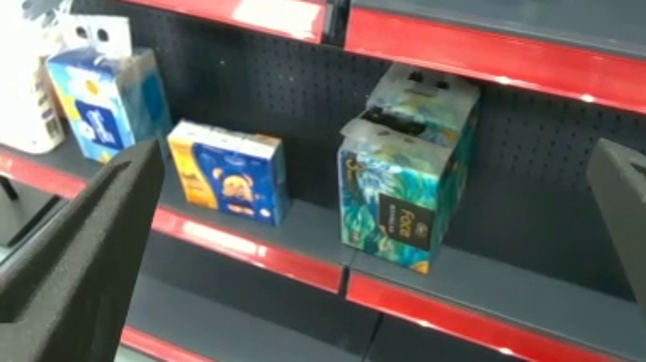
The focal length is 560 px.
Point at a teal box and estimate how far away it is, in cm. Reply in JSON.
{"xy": [109, 89], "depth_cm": 76.6}
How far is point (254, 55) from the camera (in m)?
0.89
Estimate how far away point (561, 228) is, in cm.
82.1
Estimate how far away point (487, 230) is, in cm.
81.5
